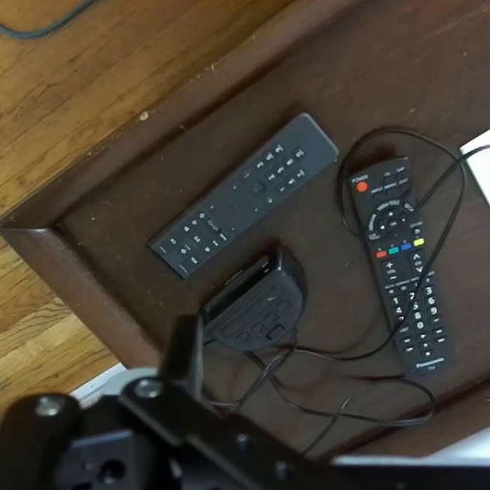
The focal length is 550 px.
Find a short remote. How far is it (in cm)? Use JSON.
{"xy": [297, 152], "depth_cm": 42.6}
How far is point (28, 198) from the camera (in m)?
0.44
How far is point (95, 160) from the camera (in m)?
0.44
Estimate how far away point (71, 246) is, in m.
0.48
